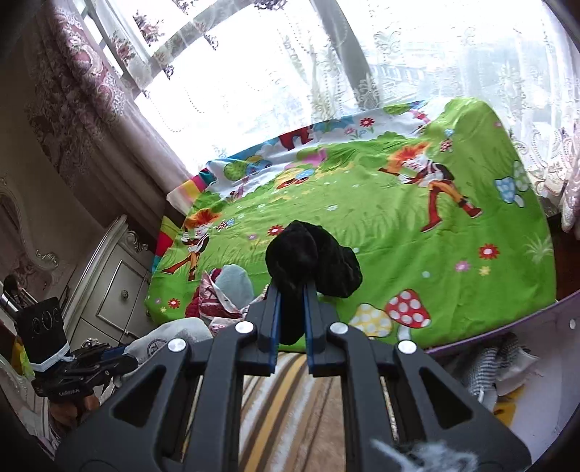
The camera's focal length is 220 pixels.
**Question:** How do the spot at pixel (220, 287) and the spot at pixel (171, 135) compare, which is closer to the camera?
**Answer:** spot at pixel (220, 287)

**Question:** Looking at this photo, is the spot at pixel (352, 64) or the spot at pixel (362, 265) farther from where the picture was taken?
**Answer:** spot at pixel (352, 64)

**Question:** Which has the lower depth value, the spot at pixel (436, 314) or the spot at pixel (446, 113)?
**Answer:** spot at pixel (436, 314)

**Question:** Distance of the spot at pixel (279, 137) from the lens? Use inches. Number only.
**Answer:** 28.4

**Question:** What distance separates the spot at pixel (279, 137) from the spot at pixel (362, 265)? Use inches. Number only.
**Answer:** 22.0

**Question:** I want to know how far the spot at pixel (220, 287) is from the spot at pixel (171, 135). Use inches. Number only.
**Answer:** 24.9

